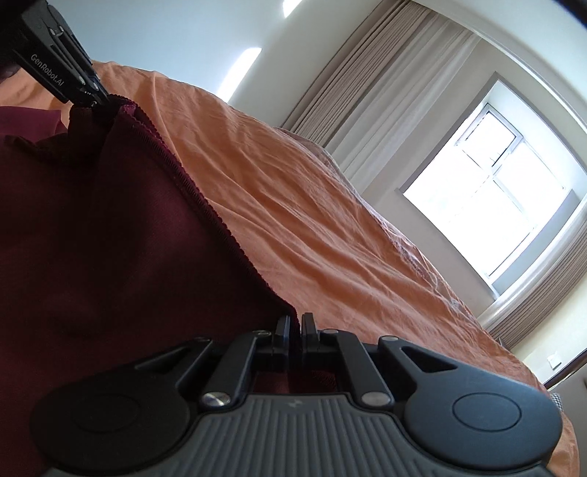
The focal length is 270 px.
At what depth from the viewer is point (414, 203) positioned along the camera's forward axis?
2.339 meters

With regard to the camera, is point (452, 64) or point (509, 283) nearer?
point (452, 64)

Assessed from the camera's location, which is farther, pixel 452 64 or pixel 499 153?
pixel 499 153

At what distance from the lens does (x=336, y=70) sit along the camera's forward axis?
2245mm

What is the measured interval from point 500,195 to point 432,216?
1.013 metres

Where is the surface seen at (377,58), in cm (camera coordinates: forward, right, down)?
(205.0, 80.0, -194.6)

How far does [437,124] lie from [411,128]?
0.273 metres

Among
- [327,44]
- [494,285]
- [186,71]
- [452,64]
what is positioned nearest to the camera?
[186,71]

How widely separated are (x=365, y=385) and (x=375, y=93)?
275.0cm

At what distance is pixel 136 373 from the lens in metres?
0.060

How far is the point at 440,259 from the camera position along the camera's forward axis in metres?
2.288

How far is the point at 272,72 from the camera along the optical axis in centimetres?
196.6

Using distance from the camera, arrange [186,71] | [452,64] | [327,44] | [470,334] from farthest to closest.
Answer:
[327,44] → [452,64] → [186,71] → [470,334]

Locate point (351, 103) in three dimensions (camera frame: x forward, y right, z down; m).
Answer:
(2.278, 0.539, -1.478)

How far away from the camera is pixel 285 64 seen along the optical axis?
197.5cm

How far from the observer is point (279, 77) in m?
2.066

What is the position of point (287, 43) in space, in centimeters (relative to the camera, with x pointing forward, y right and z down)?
(176.7, -7.2, -179.6)

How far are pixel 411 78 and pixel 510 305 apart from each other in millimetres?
2252

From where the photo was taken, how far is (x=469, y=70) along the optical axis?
1.730m

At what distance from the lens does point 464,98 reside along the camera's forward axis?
6.076 ft

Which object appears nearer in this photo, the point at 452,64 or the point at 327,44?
the point at 452,64

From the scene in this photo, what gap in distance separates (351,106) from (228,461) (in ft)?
9.033

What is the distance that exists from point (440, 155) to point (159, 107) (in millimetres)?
2679
